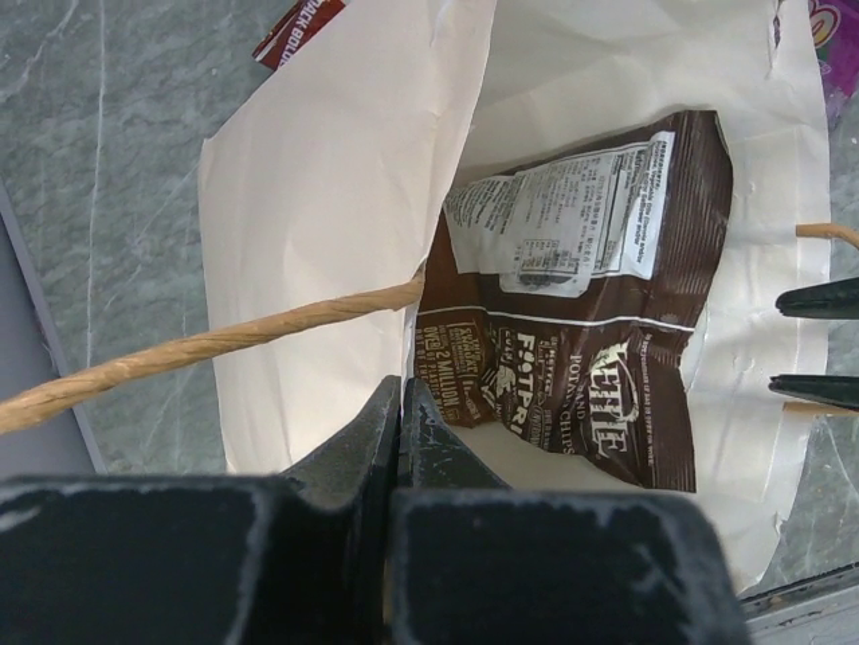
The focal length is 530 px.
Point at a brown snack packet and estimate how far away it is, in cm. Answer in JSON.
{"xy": [573, 261], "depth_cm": 24.0}
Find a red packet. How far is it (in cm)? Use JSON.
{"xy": [282, 43], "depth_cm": 37.8}
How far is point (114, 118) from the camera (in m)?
0.407
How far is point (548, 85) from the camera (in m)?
0.249
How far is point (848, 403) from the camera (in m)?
0.148
